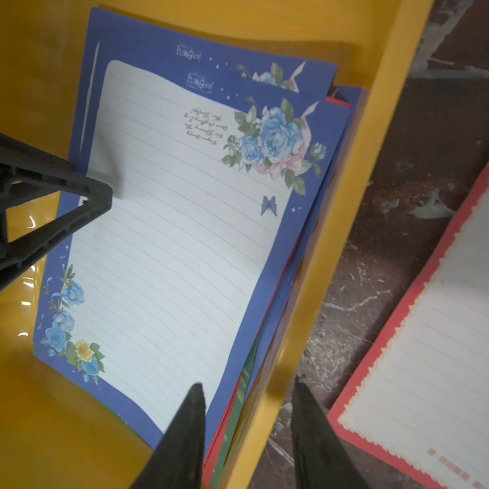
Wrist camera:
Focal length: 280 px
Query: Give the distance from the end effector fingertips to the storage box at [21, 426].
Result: 23.3 centimetres
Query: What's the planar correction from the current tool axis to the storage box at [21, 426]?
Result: 17.9 centimetres left, 13.2 centimetres down
